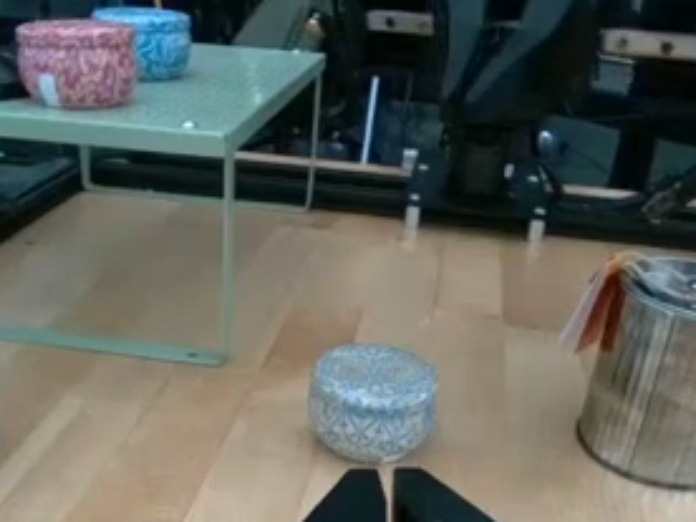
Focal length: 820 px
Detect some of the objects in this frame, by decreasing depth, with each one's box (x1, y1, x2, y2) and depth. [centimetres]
1. blue patterned round tin: [93, 8, 192, 81]; 51.5 cm
2. red patterned round tin: [15, 20, 136, 108]; 41.7 cm
3. blue patterned round tin: [310, 343, 439, 464]; 37.1 cm

